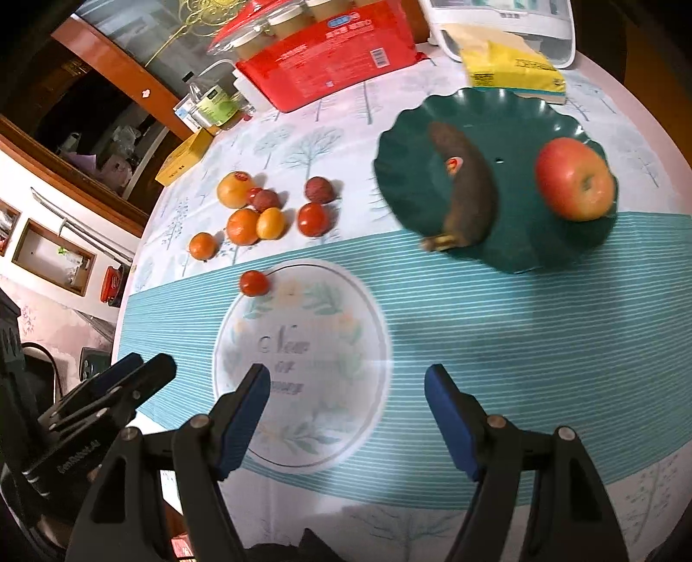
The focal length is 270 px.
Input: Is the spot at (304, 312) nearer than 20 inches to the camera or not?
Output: yes
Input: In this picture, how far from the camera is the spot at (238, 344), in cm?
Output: 26.2 centimeters
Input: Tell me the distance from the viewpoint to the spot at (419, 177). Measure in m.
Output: 0.224 meters
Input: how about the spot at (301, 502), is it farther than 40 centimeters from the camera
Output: no
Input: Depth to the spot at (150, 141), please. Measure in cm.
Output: 111.4 centimeters
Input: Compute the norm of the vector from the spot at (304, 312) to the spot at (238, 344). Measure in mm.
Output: 88 millimeters
